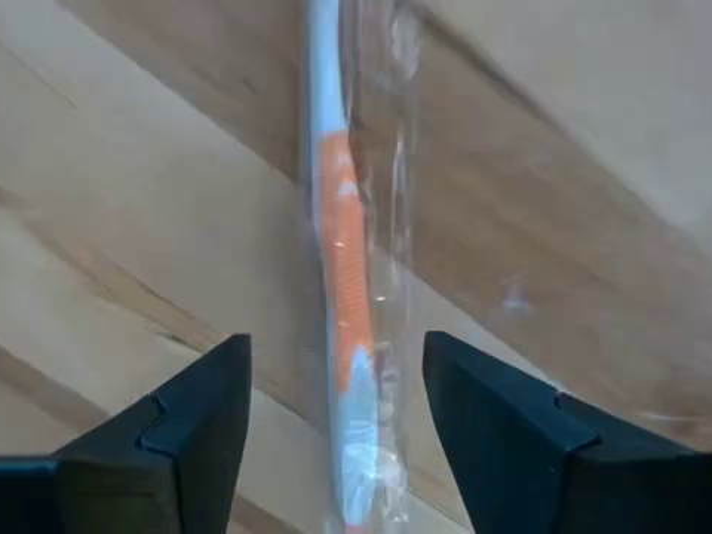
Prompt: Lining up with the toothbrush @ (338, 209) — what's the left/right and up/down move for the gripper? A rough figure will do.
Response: 0 cm to the left, then 3 cm up.

